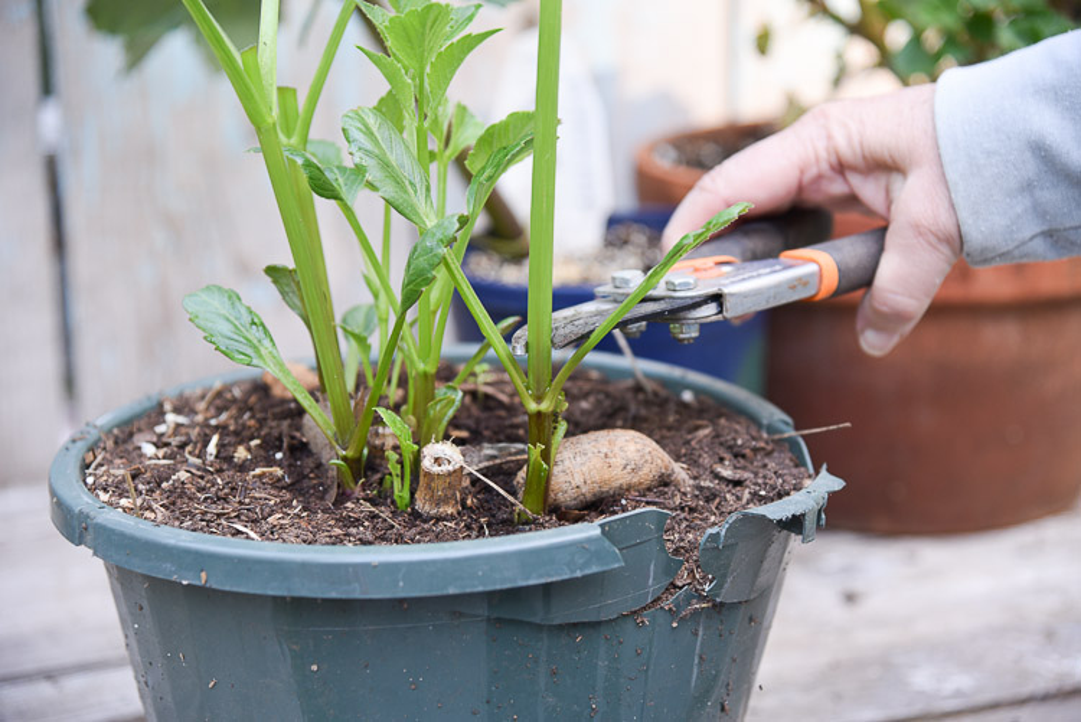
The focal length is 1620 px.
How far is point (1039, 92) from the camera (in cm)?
67.8
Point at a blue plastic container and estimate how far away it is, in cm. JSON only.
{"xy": [656, 340], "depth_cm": 97.4}
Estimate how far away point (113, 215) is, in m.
1.085
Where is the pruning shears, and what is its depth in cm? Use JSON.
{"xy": [730, 278], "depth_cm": 65.0}
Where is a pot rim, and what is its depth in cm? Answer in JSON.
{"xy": [372, 558], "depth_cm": 54.1}
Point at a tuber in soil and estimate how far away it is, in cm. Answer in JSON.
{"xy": [607, 467], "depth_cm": 61.7}
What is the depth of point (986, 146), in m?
0.686
